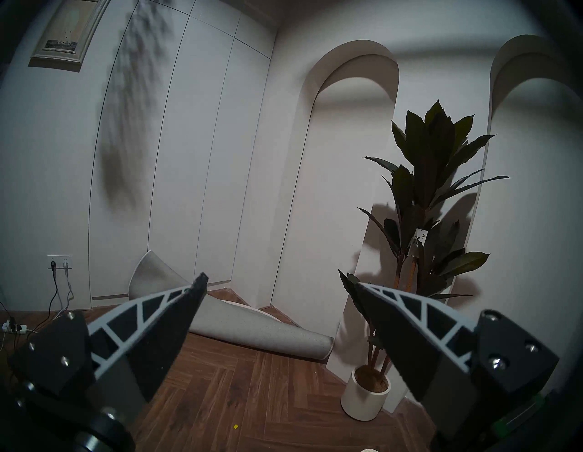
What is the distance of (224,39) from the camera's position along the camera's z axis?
1541mm

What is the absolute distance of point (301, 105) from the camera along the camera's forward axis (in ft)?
5.636

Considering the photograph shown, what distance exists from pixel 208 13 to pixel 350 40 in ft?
3.567

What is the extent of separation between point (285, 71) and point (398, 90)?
3.408ft

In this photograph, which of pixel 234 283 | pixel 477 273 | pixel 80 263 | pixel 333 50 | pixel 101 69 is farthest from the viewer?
pixel 234 283

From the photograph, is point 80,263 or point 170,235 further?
point 170,235

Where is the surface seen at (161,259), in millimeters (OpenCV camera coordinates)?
(-986, 274, 1677)

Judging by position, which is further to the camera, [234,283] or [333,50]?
[234,283]

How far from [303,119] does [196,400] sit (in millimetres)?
1986

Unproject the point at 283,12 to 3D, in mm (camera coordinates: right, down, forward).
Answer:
(-25, -2016, 1791)

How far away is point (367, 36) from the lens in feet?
4.128

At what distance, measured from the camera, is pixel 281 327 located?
56.49 inches

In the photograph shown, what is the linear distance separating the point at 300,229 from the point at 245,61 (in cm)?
149.5

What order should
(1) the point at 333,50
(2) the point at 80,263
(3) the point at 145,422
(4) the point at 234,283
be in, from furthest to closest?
(4) the point at 234,283 > (1) the point at 333,50 > (2) the point at 80,263 > (3) the point at 145,422

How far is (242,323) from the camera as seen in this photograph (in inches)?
56.52

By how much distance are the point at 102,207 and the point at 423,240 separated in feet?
6.081

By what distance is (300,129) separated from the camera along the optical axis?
1.778m

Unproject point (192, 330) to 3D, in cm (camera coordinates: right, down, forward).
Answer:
(-64.4, 73.0, 144.4)

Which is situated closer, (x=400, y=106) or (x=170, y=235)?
(x=400, y=106)

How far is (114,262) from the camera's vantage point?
4.720 ft

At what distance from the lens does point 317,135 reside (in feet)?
5.799

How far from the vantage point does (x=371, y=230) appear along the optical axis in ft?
4.049

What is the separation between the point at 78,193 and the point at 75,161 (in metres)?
0.199
